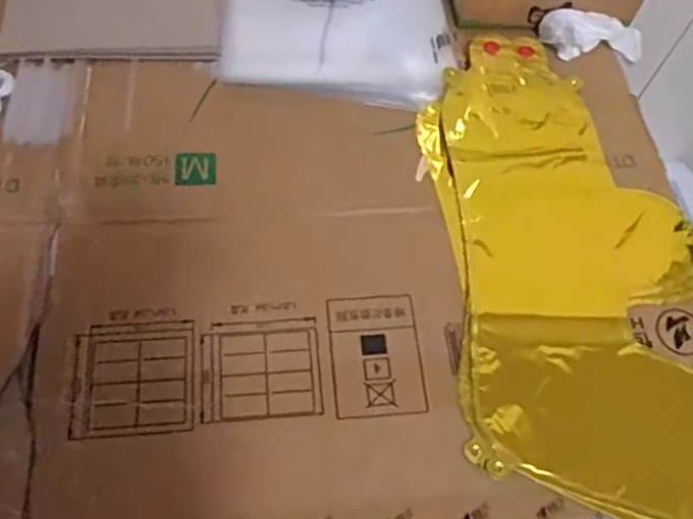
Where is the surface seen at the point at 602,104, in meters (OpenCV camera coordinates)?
(0.241, -0.147, 0.624)

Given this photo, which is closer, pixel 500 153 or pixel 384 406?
pixel 384 406

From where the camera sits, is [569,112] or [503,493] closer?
[503,493]

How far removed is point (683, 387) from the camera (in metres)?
0.483

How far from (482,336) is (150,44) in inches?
16.16

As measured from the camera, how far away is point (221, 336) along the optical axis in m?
0.484

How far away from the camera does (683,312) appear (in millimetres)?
520

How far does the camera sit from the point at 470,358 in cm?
48.6

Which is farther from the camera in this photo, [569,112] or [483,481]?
[569,112]

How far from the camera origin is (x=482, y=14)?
63.1 cm

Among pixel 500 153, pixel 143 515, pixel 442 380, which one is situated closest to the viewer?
pixel 143 515

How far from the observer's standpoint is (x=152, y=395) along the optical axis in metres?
0.462

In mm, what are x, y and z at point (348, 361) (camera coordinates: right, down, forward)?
(1, 74, 483)

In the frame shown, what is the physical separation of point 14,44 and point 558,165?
0.494 meters

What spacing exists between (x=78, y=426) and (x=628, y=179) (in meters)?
0.479

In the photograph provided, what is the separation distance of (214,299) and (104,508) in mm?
157

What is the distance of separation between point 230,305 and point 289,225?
82 millimetres

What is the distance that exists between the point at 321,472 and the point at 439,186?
24.9 centimetres

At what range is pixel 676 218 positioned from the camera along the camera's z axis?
0.550 meters

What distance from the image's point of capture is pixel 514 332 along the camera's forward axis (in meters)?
0.499

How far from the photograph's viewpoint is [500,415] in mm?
470

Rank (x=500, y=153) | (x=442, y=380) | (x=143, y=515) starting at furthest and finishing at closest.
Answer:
(x=500, y=153)
(x=442, y=380)
(x=143, y=515)

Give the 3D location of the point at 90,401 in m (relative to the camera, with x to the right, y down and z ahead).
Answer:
(-0.176, 0.097, 0.453)
